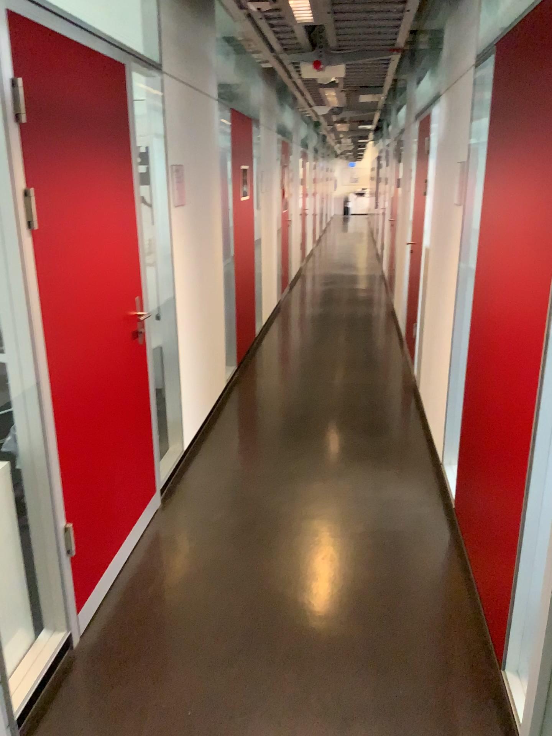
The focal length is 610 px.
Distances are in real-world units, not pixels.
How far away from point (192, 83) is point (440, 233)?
1704 mm

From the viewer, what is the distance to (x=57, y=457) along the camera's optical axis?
2053 mm

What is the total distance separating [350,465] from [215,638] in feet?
5.16

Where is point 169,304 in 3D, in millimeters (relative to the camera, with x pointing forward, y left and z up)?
(3197, 548, 287)

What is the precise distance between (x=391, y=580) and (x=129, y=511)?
1.20 meters

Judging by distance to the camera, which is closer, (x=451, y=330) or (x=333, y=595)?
(x=333, y=595)

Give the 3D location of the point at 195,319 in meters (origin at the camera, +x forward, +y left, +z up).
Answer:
(3.95, 0.51, 0.26)

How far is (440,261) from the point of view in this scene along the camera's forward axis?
3.47 m

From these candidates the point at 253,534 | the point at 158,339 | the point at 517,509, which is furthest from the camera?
the point at 158,339

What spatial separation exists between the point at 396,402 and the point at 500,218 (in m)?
2.63

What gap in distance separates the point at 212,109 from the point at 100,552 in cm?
279

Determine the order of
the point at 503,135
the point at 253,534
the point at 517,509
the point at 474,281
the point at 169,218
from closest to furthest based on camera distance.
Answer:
the point at 517,509 < the point at 503,135 < the point at 474,281 < the point at 253,534 < the point at 169,218

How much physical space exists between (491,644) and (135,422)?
173 centimetres

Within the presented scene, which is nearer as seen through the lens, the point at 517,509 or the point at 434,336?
the point at 517,509

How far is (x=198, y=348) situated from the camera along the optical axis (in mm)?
4004

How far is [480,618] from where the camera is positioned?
7.66ft

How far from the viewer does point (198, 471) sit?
3.58 meters

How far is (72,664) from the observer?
2166 mm

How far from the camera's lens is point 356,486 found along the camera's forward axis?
3400 mm

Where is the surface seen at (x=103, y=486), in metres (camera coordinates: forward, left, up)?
(2.48, 0.69, -0.51)

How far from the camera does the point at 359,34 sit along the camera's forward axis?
3.30 meters

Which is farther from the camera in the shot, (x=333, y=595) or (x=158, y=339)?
(x=158, y=339)

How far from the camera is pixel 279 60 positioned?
3.64 meters
